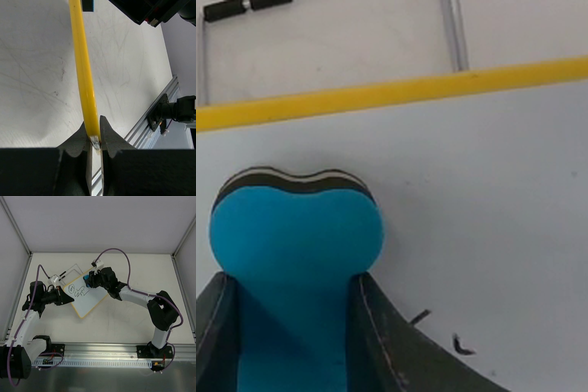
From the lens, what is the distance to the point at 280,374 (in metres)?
0.14

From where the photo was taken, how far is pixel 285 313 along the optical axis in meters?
0.14

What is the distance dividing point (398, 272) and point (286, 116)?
2.10 inches

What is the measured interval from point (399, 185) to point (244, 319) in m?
0.05

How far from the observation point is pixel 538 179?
0.17 meters

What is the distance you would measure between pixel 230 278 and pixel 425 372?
0.203ft

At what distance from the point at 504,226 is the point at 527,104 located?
0.109ft

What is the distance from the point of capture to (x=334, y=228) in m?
0.13

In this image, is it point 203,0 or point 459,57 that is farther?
point 203,0

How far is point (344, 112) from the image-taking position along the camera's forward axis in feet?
0.49

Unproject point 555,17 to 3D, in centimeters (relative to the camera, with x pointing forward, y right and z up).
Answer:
(34.2, 8.7, 9.6)

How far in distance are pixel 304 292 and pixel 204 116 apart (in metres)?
0.05

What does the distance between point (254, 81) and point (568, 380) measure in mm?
246

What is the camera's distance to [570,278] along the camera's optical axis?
0.18 meters

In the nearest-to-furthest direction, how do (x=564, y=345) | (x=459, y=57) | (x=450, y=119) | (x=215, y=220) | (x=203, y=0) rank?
(x=215, y=220) < (x=450, y=119) < (x=564, y=345) < (x=459, y=57) < (x=203, y=0)

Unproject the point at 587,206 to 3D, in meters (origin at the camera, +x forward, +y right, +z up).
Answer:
(0.172, 0.052, -0.003)

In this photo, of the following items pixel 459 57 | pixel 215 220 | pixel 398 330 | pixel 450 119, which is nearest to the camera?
pixel 398 330

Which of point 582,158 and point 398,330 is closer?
point 398,330

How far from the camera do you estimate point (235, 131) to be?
14.4cm

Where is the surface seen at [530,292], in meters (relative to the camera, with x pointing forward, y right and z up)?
(0.176, 0.039, -0.028)

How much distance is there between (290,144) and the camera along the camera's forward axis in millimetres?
148

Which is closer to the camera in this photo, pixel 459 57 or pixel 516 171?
pixel 516 171

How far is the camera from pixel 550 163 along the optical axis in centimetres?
16.6
